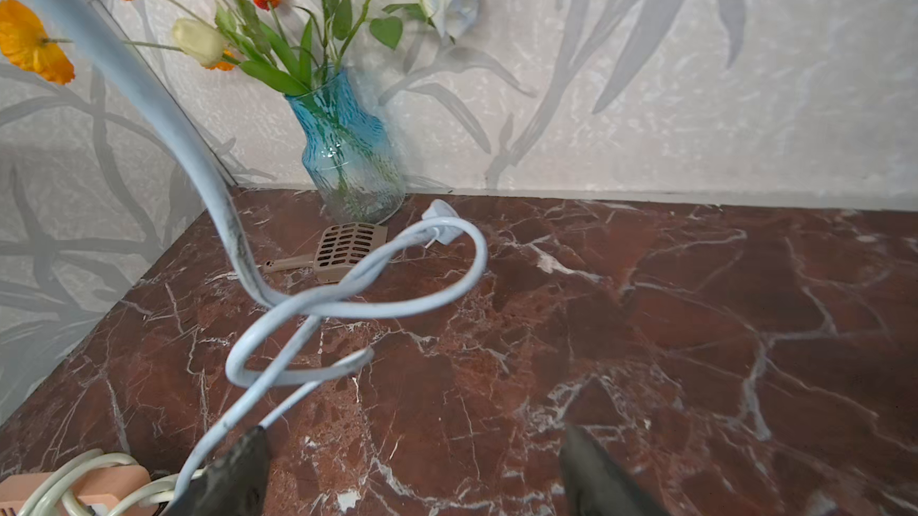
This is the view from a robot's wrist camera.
From the end effector fingertips to the vase at 350,164 it is 41.1 cm.
Laterally, the slotted scoop at 347,241 lies away from the gripper tips by 9.4 cm to the left.
